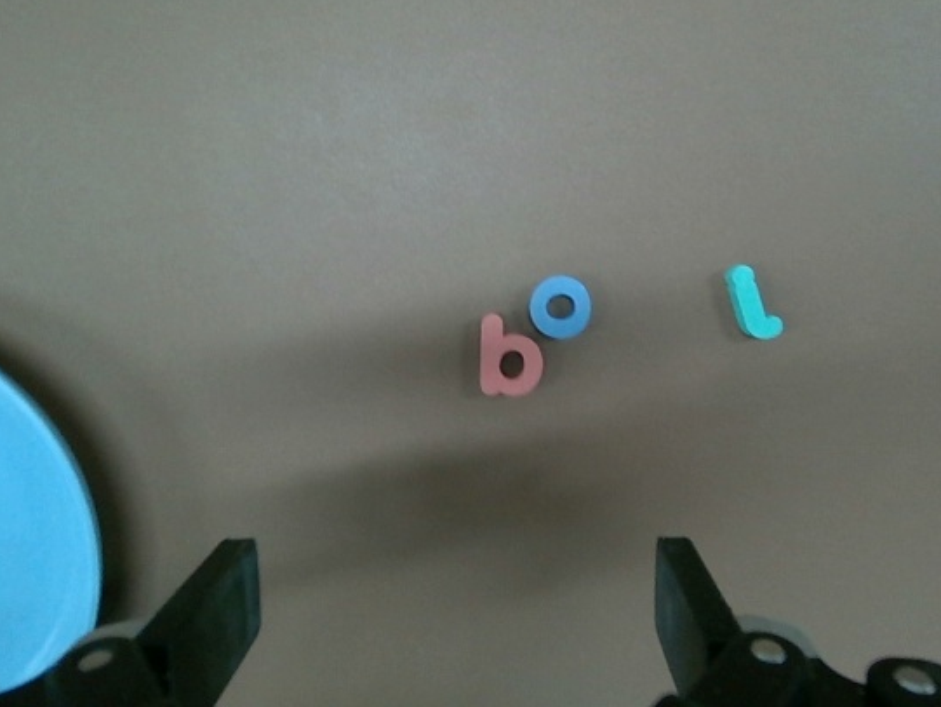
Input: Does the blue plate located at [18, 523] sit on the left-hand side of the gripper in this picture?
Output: Yep.
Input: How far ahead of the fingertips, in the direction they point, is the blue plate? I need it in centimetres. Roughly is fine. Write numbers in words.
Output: Nine centimetres.
